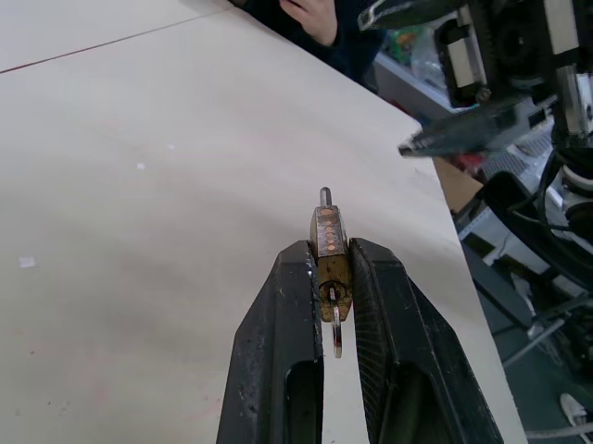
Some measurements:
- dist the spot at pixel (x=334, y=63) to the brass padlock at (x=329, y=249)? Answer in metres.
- Approx. 0.678 m.
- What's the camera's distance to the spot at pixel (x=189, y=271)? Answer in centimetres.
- Approx. 18.3 cm.
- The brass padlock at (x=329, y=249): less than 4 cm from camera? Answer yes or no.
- No.
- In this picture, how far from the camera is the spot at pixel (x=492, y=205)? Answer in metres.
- Approx. 0.982 m.
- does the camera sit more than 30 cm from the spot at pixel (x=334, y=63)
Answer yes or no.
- Yes.
